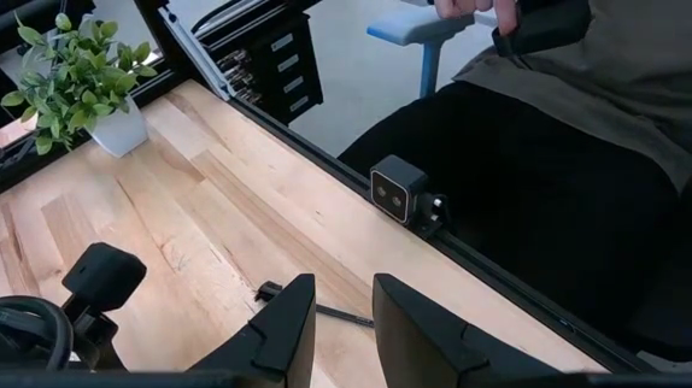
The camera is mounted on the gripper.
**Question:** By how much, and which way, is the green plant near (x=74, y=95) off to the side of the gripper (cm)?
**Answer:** 27.1 cm to the left.

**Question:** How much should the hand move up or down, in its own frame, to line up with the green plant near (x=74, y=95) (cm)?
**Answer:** 3.9 cm up.

